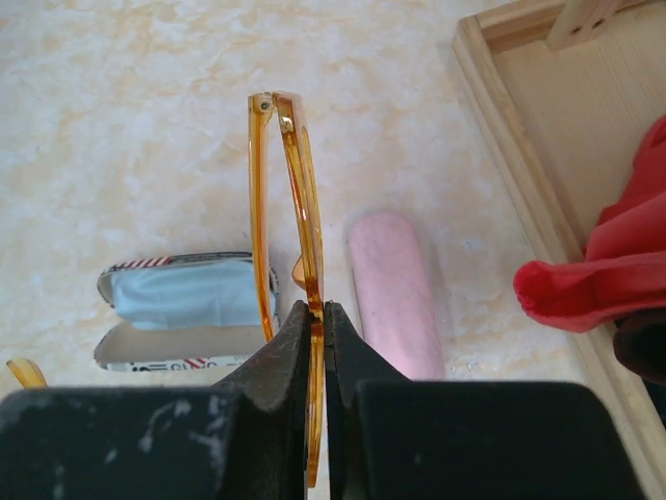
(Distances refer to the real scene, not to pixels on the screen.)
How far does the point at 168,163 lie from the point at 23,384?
250 mm

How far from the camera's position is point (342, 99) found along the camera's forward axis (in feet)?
1.368

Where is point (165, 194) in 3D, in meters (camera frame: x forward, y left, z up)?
(0.412, 0.169, 0.060)

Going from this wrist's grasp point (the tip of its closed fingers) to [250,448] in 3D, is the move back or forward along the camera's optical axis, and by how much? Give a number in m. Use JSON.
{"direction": "back", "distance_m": 0.110}

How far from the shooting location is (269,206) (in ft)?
1.313

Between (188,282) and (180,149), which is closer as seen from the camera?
(188,282)

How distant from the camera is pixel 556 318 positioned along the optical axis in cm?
22.6

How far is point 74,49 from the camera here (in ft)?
1.505

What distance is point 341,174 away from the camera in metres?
0.400

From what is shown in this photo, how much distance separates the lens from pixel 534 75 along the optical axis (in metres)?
0.396

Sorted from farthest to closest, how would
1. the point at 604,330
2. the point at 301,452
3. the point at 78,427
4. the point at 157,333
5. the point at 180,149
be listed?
the point at 180,149, the point at 157,333, the point at 604,330, the point at 301,452, the point at 78,427

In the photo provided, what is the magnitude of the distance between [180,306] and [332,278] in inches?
5.42

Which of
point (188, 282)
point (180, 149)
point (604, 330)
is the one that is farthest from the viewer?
point (180, 149)

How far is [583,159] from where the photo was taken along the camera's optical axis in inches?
14.85

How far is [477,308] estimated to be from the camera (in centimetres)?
36.3

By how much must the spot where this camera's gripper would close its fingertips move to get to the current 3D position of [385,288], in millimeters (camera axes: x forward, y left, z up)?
(187, -47, -8)

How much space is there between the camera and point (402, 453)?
0.100 feet

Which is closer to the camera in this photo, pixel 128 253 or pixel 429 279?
pixel 429 279

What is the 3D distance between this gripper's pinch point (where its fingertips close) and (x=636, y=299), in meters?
0.146

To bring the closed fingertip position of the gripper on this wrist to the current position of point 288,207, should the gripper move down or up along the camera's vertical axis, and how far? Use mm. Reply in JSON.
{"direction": "up", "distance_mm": 64}

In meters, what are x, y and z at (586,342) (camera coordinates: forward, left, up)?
(0.323, -0.203, -0.071)

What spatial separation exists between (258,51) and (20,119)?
0.275 metres

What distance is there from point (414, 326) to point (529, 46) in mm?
303

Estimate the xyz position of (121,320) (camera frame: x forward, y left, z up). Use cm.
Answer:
(39.0, 20.4, -6.4)

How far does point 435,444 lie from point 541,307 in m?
0.237

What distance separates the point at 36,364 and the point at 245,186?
0.262 m

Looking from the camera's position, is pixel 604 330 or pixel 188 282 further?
pixel 188 282
